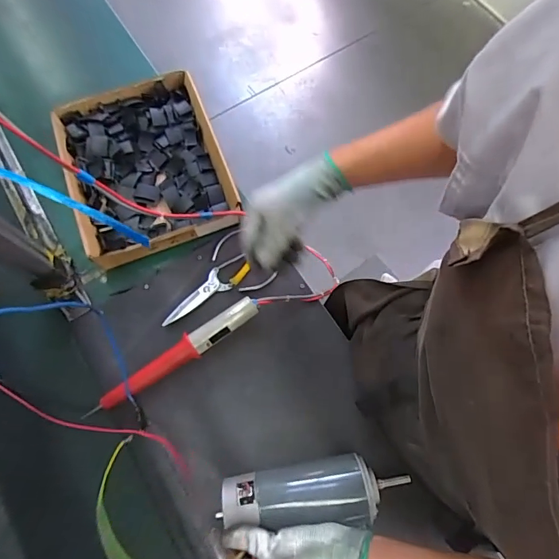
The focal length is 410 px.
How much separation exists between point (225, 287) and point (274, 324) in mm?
101

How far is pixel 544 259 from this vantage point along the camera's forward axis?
19.3 centimetres

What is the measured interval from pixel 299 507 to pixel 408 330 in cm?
26.1

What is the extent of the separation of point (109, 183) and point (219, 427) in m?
0.440

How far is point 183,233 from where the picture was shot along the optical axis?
0.647 m

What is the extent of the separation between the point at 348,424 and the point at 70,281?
0.460m

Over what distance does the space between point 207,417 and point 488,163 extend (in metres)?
0.488

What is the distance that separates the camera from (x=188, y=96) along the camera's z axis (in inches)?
29.90

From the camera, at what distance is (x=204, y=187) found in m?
0.705

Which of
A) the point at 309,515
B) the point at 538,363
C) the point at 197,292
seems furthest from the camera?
the point at 197,292

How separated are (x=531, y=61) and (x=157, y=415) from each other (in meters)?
0.567

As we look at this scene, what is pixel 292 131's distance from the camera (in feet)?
5.727

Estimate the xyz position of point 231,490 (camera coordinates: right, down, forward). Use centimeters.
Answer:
(-6.0, 26.0, 50.8)

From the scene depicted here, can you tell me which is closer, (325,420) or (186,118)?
(325,420)

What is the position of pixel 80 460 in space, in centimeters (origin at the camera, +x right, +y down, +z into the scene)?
(-29.2, 26.5, 60.6)

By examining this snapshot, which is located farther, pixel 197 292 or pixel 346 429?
pixel 197 292

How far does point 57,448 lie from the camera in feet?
1.992

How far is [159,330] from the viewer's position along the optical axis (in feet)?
2.051

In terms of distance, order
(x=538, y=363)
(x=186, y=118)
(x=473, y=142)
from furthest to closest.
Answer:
(x=186, y=118), (x=473, y=142), (x=538, y=363)

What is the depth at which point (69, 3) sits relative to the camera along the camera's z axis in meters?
0.969

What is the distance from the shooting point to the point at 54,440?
0.612 metres

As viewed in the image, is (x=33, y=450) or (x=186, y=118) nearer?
(x=33, y=450)

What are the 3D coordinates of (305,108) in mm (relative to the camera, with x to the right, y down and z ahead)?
(113, -741, 1795)
